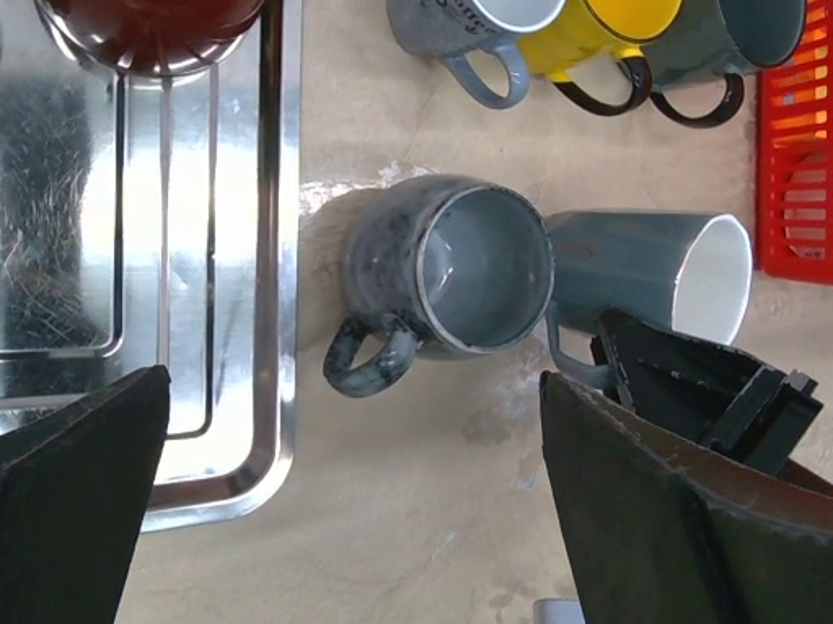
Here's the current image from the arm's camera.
Prompt: If the gripper needs to reach the speckled grey mug @ (450, 259), does it go right or left from the camera's viewpoint?
Response: Right

Prompt: If the speckled grey mug @ (450, 259) tows the dark grey mug @ (700, 48) behind it, which way is the pair heading in the image, right or left?
Response: Left

